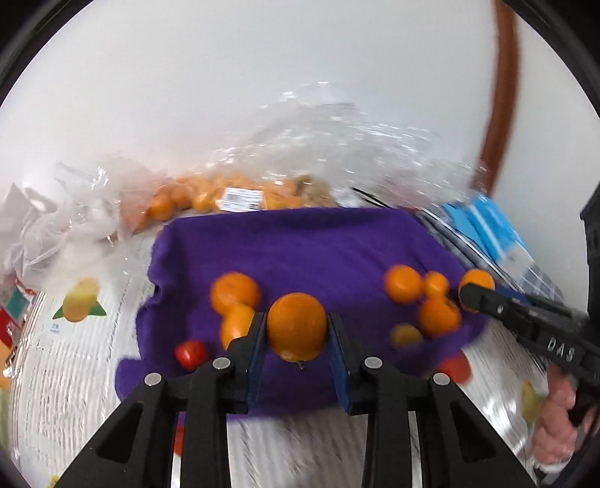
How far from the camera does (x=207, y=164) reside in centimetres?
33.2

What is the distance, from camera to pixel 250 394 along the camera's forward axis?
70 mm

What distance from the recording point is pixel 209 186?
0.321 meters

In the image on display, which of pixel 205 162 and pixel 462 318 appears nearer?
pixel 462 318

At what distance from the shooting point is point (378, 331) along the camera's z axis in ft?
0.667

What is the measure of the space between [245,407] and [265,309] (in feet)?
0.467

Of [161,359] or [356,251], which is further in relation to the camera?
[356,251]

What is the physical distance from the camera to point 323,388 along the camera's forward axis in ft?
0.428

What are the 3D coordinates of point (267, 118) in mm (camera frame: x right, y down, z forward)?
(-48, -237, 332)

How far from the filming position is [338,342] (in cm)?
9.3

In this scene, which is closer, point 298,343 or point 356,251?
point 298,343

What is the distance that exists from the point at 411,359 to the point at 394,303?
85 millimetres

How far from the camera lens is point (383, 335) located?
20.1 cm

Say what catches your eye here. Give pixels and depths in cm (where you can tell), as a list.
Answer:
- table (75,375)
- purple cloth (293,240): 28.5 cm

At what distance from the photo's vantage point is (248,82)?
0.288 metres

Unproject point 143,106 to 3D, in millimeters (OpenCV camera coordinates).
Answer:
(-257, -260, 258)

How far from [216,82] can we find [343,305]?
37.8 centimetres

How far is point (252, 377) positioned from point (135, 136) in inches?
16.87
